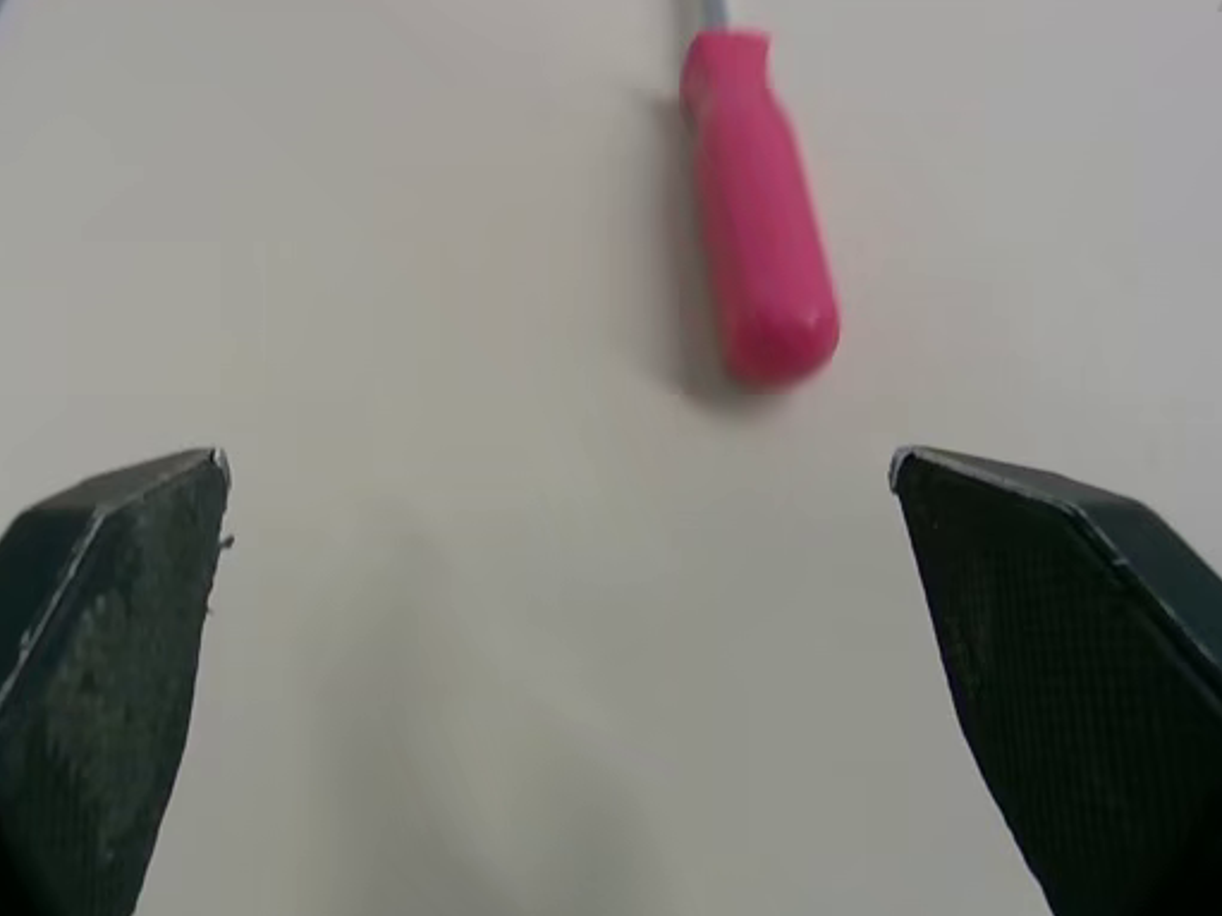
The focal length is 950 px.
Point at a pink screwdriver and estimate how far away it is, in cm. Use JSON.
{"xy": [773, 292], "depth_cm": 16.5}
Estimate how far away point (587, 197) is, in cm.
19.7
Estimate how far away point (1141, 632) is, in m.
0.063
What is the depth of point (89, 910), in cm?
6.5
